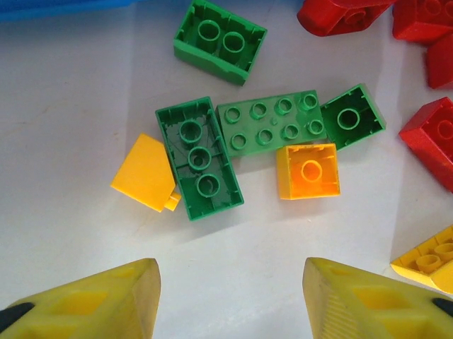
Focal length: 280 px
> Rotate the picture so its left edge becomes the top. Is the upturned long green brick at (199, 161) now below or above the small green brick at (352, 116)?
Above
> To hold on to the small green brick at (352, 116) with a single half-width crop, which side should I cut away, left or right?
Left
> Ranked by vertical place in the image, with rank 1 nearest the top edge, which of the orange brick at (308, 171) or the small green brick at (352, 116) has the lower-numbered rank?
The small green brick
> Is this statement true or false: the upturned long green brick at (199, 161) is not to the right of the orange brick at (308, 171)?
True
